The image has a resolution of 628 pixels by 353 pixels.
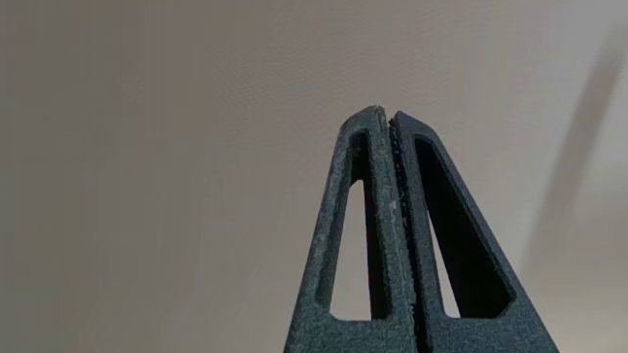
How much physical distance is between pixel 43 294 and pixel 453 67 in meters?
0.45

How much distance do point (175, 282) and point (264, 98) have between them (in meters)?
0.24

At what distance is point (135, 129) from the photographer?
51.3 cm

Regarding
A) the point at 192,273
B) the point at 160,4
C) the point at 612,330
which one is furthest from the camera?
the point at 612,330

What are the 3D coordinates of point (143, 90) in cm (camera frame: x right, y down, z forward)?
(-13.2, -6.6, 49.0)

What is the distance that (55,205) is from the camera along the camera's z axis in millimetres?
560

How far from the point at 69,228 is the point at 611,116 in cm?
49.7

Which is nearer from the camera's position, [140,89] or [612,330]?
[140,89]

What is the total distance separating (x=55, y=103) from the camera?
49.0 centimetres

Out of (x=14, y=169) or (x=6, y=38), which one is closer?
(x=6, y=38)

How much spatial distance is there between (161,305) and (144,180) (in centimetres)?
17.4

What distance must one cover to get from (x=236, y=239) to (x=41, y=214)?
0.17 m

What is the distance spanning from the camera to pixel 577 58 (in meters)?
0.51

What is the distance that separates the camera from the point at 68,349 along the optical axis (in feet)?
2.29

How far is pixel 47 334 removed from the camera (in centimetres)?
67.7

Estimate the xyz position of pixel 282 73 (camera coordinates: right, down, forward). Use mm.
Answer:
(-25, -80, 491)

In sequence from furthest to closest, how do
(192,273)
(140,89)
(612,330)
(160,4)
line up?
(612,330) > (192,273) > (140,89) > (160,4)

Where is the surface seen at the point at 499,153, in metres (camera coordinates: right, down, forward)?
(0.168, -0.021, 0.569)

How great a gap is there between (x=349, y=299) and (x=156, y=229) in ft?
0.70

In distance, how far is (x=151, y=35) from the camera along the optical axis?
18.08 inches

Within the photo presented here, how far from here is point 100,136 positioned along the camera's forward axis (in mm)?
515

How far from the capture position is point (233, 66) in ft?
1.58

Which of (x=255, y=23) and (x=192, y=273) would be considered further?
(x=192, y=273)
